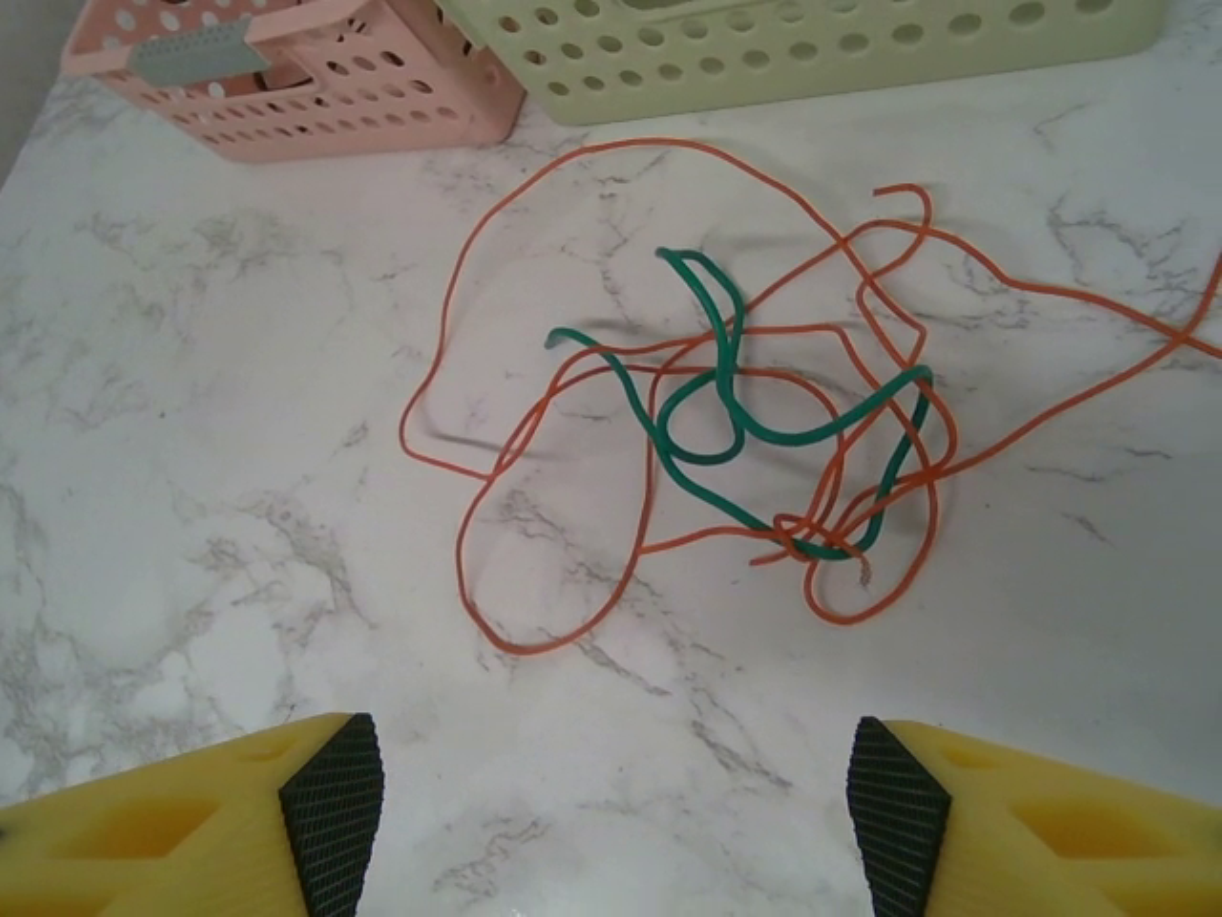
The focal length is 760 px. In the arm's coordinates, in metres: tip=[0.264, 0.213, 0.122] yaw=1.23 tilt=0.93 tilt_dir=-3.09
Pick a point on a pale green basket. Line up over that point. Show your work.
Pale green basket: pixel (600, 62)
Where the gripper would land: (822, 760)
Offset right in the image ~ -0.041 m
Offset up in the image ~ 0.214 m
Image right, in the arm's axes = (cos(yaw), sin(yaw)) = (cos(1.23), sin(1.23)) = (0.334, 0.942)
Image up, in the arm's axes = (-sin(yaw), cos(yaw)) = (-0.942, 0.334)
Move = offset right * image right + offset up * image up = -0.041 * (0.334, 0.942) + 0.214 * (-0.942, 0.334) = (-0.215, 0.033) m
New position = tip + move = (0.264, 0.213) + (-0.215, 0.033) = (0.049, 0.246) m
Distance to move = sqrt((-0.215)**2 + 0.033**2) = 0.218 m
Lined up already (within 0.02 m)? 0.218 >= 0.02, so no
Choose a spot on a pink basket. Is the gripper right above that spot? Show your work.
Pink basket: pixel (273, 81)
Where the gripper would land: (822, 760)
Offset right in the image ~ -0.176 m
Offset up in the image ~ 0.252 m
Image right, in the arm's axes = (cos(yaw), sin(yaw)) = (cos(1.23), sin(1.23)) = (0.334, 0.942)
Image up, in the arm's axes = (-sin(yaw), cos(yaw)) = (-0.942, 0.334)
Move = offset right * image right + offset up * image up = -0.176 * (0.334, 0.942) + 0.252 * (-0.942, 0.334) = (-0.296, -0.082) m
New position = tip + move = (0.264, 0.213) + (-0.296, -0.082) = (-0.032, 0.131) m
Distance to move = sqrt((-0.296)**2 + (-0.082)**2) = 0.307 m
Lined up (within 0.02 m)? 0.307 >= 0.02, so no
